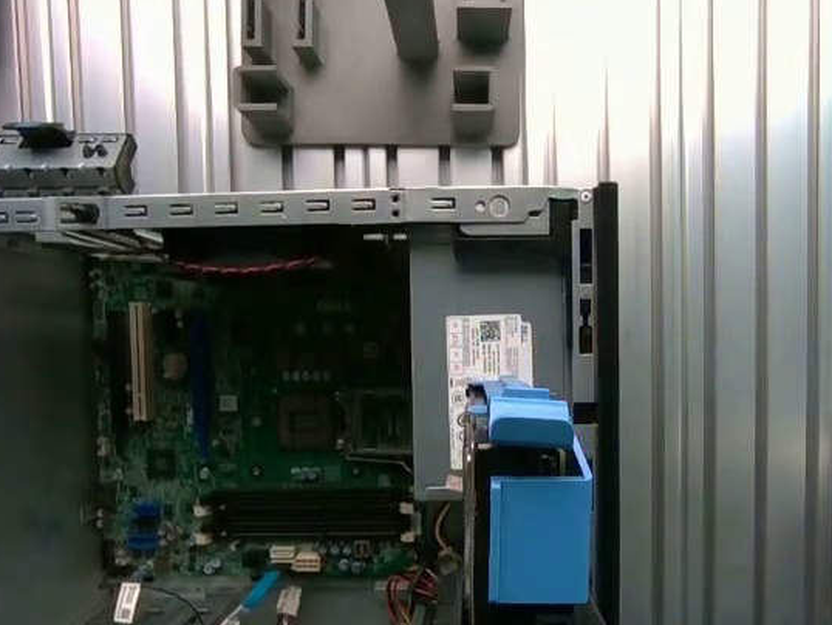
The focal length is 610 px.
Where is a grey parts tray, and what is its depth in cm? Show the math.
Location: (345, 70)
Edges: (235, 70), (521, 70)
Size in pixels = 521 - 235 = 286 px
Physical size ≈ 20.2 cm
Depth = focal length * physical size / size in pixels = 610 * 20.2 / 286 = 43.1 cm
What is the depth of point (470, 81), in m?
0.419
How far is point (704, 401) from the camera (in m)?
0.467
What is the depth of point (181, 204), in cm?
29.1
